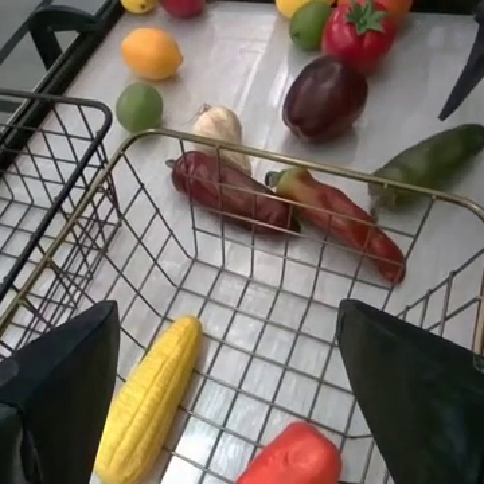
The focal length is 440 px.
Q1. Sideways, where's the corn compared to the fingertips (mm)? Return JSON. Count left as positive.
A1. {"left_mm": 42}

Q2. Robot self-check: advance 200 mm in gripper direction; still short of the corn? Return JSON.
A2. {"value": false}

